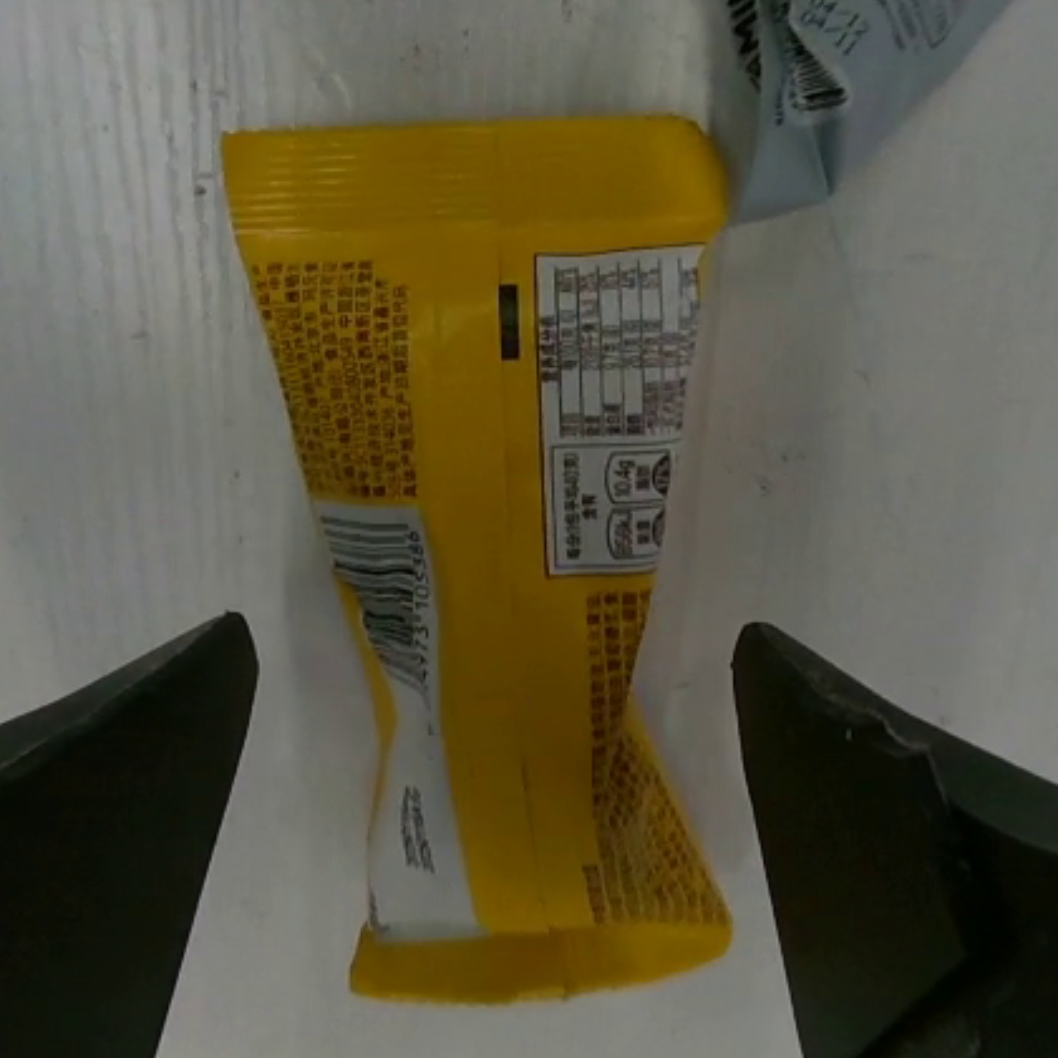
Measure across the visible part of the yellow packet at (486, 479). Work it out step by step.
Actual size ≈ 12.5 cm
Endpoints: (472, 126), (507, 999)
Size in the image = √((507 - 472)² + (999 - 126)²) = 874 px
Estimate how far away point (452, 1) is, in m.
0.127
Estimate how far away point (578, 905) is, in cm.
14.5
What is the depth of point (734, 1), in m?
0.124
